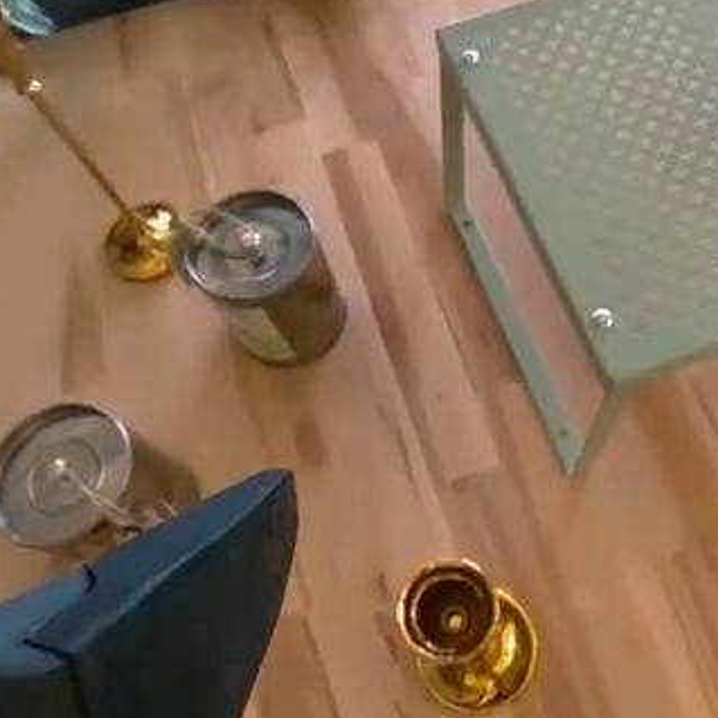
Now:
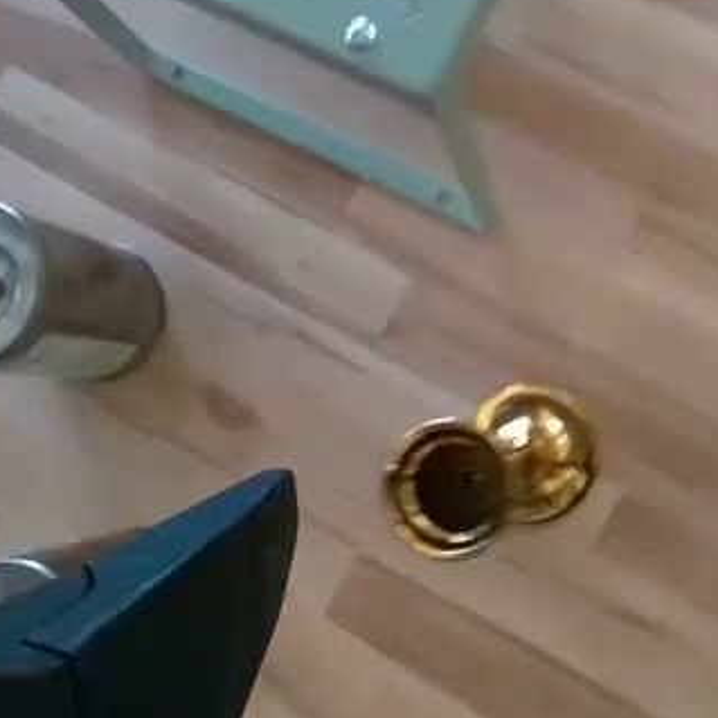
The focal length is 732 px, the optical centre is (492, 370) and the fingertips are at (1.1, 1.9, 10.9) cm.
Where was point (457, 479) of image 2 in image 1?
[445, 611]
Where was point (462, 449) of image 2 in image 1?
[473, 597]
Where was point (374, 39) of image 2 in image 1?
[607, 327]
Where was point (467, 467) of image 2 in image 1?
[460, 609]
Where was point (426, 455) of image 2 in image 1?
[451, 580]
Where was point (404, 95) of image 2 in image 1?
[599, 369]
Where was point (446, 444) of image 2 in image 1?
[469, 585]
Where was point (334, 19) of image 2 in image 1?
[592, 296]
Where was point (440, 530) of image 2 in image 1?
[425, 626]
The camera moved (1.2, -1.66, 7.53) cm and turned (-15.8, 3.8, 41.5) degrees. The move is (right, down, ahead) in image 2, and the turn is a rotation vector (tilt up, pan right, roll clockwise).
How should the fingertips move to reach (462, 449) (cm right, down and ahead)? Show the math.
Match in image 1: (473, 597)
Lens distortion: small
With the camera's turn undone = (473, 597) rotated by (15.8, -3.8, -41.5) degrees = (510, 379)
Parallax in y = 379 - 449 = -70 px
Pixels from centre = 379 - 370 = 9 px
Depth = (focal length * move down - pixels from centre * move ahead) / parallax = (732 * (-1.66) - 9 * 7.53) / (-70) = (-1215.12 - 67.77) / (-70) = -1282.89 / (-70) = 18.3 cm
Right of the camera = (x - centre x) * depth / focal length = (462 - 492) * 18.3 / 732 = -0.8 cm
Down from the camera = (y - centre y) * depth / focal length = (449 - 370) * 18.3 / 732 = 2.0 cm
Offset = (right, down, depth) - fingertips = (-0.8, 2.0, 18.3) - (1.1, 1.9, 10.9) = (-1.9, 0.1, 7.4) cm
Between the fingers? no
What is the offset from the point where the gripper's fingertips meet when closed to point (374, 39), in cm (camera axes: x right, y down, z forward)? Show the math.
Match in image 1: (607, 327)
Lens distortion: small
With the camera's turn undone = (607, 327) rotated by (15.8, -3.8, -41.5) degrees = (434, 80)
Parallax in x = 434 - 374 = 60 px
Pixels from centre = 434 - 492 = -58 px
Depth = (focal length * move right - pixels from centre * move ahead) / parallax = (732 * 1.2 - (-58) * 7.53) / 60 = (878.4 - (-436.74)) / 60 = 1315.14 / 60 = 21.9 cm
Right of the camera = (x - centre x) * depth / focal length = (374 - 492) * 21.9 / 732 = -3.5 cm
Down from the camera = (y - centre y) * depth / focal length = (39 - 370) * 21.9 / 732 = -9.9 cm
Offset = (right, down, depth) - fingertips = (-3.5, -9.9, 21.9) - (1.1, 1.9, 10.9) = (-4.6, -11.8, 11.0) cm
Between the fingers? no
